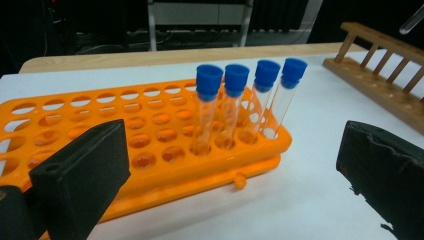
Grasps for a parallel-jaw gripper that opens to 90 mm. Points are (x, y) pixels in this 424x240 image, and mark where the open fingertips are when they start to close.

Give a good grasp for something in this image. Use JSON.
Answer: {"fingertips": [[181, 111], [229, 111]]}

